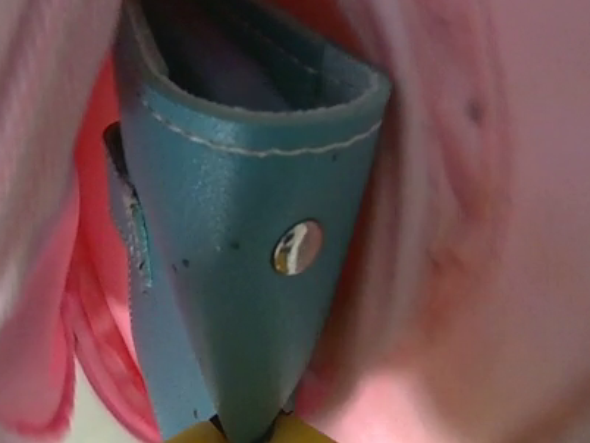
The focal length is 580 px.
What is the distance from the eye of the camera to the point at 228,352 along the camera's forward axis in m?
0.076

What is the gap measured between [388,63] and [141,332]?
0.223 feet

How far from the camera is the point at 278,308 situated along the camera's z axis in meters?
0.074

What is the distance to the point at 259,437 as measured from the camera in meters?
0.081

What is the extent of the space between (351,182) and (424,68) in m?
0.027

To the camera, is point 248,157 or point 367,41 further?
point 367,41

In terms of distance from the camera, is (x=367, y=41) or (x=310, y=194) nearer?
(x=310, y=194)

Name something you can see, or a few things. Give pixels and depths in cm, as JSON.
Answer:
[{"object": "blue case", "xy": [248, 232], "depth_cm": 6.7}]

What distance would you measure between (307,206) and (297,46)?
0.092 ft

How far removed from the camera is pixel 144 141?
2.77 inches

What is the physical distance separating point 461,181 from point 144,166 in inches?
1.97

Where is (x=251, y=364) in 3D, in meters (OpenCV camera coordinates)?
(-0.006, 0.019, 0.077)

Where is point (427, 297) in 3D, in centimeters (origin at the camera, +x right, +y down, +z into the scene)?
(2.4, 1.4, 10.6)

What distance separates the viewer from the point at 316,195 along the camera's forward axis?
68 millimetres

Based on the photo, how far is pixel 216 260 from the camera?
2.74 inches

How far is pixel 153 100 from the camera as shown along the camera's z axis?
2.59 inches

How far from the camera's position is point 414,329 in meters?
0.109
